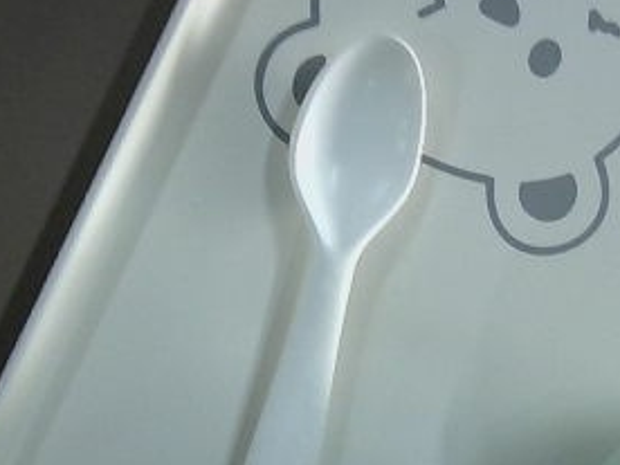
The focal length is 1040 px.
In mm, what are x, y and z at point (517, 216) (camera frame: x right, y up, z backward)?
(56, 4, -277)

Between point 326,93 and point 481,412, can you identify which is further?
point 481,412

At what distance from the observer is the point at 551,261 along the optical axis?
279 millimetres

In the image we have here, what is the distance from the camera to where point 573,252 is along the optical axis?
0.280m

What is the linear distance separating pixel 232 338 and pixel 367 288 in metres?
0.037

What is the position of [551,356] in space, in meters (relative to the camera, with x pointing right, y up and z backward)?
(0.066, -0.034, -0.281)

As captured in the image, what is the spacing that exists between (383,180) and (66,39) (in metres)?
0.084

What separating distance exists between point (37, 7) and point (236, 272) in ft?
0.264

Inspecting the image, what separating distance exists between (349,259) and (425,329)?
3.1 cm

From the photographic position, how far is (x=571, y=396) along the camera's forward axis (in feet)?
0.929

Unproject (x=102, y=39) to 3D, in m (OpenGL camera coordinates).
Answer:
(-0.050, 0.047, -0.263)

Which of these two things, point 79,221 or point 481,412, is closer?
point 79,221

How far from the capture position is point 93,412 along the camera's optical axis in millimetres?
270

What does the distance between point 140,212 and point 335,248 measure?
4.9 centimetres

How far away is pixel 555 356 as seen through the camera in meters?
0.282

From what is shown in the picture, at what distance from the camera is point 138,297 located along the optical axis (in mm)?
268

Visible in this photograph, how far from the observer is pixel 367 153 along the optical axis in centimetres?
26.3

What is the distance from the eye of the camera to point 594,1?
0.274 m

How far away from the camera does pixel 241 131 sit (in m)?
0.267

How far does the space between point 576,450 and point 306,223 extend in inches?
3.89
